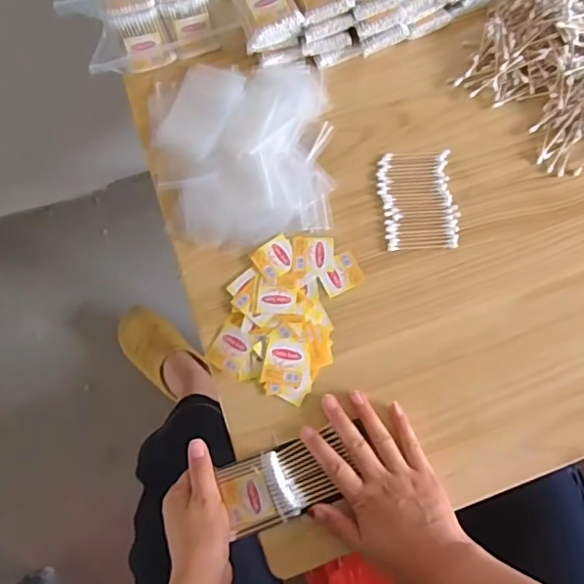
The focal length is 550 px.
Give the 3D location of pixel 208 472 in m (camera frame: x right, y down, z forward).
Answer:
(-0.075, 0.164, 0.509)

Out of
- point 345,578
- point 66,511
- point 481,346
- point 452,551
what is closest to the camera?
point 452,551

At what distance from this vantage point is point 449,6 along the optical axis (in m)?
0.63

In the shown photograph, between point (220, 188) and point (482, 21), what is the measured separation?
0.37 meters

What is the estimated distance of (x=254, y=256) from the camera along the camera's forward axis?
0.57 meters

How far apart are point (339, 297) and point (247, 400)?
5.34 inches

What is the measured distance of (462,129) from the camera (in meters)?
0.61

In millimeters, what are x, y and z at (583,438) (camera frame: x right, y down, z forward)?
(268, 134, 494)

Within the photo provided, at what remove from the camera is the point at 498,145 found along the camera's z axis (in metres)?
0.60

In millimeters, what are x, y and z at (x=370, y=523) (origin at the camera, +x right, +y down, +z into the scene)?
(67, 194, 463)

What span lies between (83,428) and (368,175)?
740 mm

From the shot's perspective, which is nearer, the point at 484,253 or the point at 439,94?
the point at 484,253

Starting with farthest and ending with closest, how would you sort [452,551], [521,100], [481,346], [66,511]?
1. [66,511]
2. [521,100]
3. [481,346]
4. [452,551]

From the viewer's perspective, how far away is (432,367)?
1.731ft

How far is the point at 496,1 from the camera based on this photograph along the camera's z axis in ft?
2.12

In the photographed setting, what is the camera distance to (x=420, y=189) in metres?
0.58

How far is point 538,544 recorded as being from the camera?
1.861 ft

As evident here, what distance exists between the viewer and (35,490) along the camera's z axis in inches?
39.62

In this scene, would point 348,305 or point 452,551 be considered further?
point 348,305

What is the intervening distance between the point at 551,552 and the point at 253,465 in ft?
1.07

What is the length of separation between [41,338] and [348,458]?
78.8 cm

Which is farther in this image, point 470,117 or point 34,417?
point 34,417

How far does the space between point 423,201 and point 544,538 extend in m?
0.37
